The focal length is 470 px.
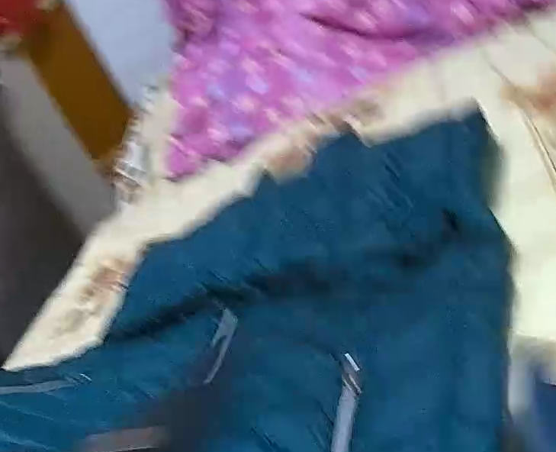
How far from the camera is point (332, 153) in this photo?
0.543 metres

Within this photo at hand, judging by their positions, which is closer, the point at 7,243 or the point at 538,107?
the point at 538,107

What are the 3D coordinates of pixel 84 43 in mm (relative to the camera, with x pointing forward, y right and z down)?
(1642, -787, -693)

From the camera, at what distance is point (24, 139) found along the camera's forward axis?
199.0 centimetres

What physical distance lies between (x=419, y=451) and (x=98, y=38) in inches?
71.22

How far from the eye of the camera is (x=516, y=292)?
1.045ft

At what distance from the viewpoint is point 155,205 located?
121.0 cm

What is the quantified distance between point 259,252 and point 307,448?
0.218 metres

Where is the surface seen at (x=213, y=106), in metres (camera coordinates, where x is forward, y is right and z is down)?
(1.216, -0.176, -0.312)

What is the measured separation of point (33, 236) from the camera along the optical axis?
1848mm

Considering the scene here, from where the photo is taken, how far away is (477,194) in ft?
1.178

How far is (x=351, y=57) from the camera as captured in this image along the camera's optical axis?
124.3 cm

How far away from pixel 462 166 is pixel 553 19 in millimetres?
693

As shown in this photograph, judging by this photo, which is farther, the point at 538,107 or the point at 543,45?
the point at 543,45

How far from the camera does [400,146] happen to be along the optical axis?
458mm

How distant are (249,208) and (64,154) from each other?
5.716ft

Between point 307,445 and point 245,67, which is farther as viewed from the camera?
point 245,67

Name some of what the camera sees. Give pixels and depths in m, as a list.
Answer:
- jacket [336, 337]: 0.362 m
